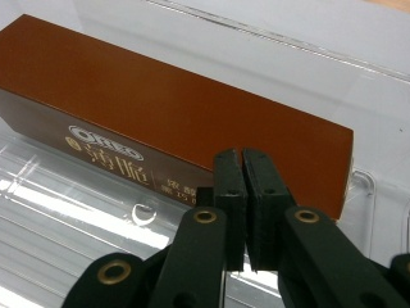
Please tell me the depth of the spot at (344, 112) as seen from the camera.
I'd estimate 8.1 in.
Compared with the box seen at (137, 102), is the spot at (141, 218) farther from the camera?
yes
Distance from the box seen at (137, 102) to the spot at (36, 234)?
I get 3.8 in.
